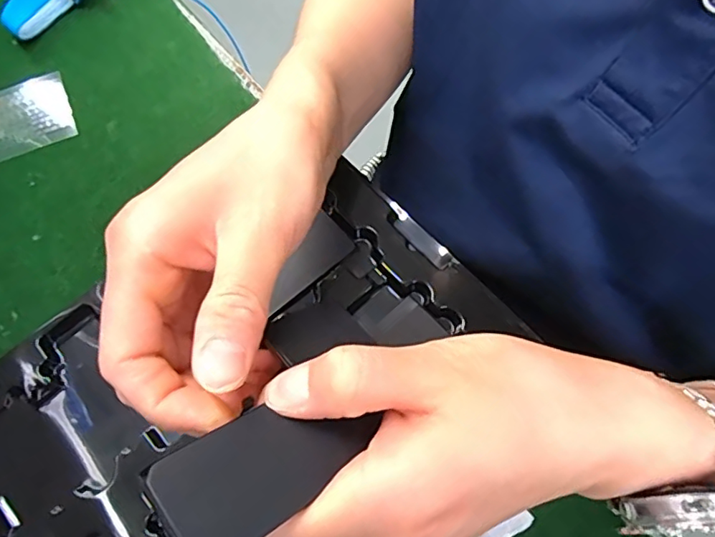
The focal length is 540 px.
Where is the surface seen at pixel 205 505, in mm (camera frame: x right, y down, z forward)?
(-41, 63, 142)

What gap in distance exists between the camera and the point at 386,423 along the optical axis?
16.9cm

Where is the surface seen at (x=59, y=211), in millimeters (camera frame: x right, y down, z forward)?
(-196, -38, 342)

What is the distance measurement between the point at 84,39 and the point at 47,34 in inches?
1.14

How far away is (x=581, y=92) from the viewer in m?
0.217

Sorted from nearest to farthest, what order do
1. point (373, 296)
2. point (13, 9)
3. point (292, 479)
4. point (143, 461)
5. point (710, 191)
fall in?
point (292, 479) → point (710, 191) → point (143, 461) → point (373, 296) → point (13, 9)

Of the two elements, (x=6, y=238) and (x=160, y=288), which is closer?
(x=160, y=288)

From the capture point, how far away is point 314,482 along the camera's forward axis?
15.5cm

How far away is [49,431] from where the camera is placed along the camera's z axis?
0.281 metres

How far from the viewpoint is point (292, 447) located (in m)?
0.161

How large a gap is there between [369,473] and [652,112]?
160 mm

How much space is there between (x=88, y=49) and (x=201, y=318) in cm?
32.8

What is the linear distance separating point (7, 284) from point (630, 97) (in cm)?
34.6

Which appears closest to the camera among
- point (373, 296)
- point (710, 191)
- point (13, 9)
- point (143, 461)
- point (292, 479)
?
point (292, 479)

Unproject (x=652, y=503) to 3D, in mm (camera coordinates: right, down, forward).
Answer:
(103, 83, 200)

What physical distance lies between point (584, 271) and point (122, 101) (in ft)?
1.043

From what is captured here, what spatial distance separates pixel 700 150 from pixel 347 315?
177mm

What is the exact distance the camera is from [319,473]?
0.516 feet

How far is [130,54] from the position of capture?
391mm

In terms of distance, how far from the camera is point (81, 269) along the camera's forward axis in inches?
12.93

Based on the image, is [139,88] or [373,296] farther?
[139,88]

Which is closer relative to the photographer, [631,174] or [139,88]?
[631,174]

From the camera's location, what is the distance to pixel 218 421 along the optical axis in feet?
0.537
